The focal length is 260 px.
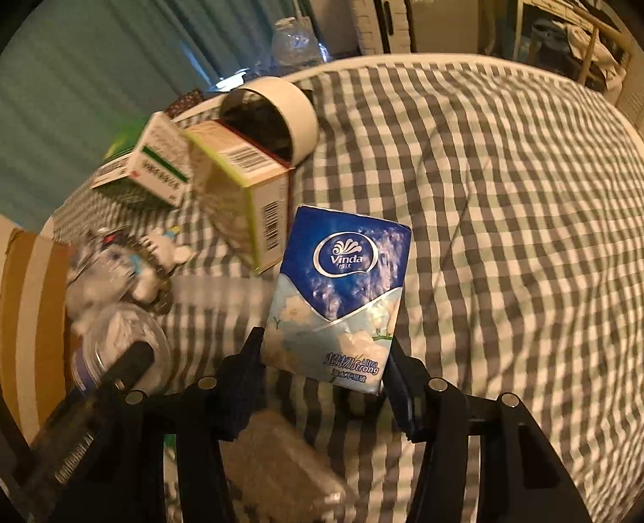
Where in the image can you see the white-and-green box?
(161,166)

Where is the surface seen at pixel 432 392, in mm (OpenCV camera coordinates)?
(36, 43, 71)

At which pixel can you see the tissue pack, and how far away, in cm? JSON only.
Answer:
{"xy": [338, 295], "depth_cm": 9.8}

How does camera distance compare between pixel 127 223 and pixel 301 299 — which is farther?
pixel 127 223

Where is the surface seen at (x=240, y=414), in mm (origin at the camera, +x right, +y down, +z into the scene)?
(-27, 50, 71)

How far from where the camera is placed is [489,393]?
0.12m

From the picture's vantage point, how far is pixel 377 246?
100 mm

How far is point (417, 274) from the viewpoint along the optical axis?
163 mm

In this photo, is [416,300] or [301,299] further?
[416,300]

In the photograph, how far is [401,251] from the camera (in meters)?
0.10

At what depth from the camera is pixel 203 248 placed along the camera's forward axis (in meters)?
0.21

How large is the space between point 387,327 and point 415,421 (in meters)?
0.04

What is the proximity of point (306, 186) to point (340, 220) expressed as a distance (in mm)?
110

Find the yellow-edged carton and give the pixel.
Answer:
[243, 191]

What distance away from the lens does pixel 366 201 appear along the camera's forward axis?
7.44 inches

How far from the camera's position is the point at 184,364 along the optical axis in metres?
0.18

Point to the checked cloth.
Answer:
[511,238]

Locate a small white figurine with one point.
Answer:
[161,258]

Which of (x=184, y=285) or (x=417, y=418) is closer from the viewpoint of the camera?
(x=417, y=418)

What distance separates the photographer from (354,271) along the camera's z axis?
0.326 ft

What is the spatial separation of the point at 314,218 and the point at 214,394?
0.258 feet

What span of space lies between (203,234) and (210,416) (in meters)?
0.18
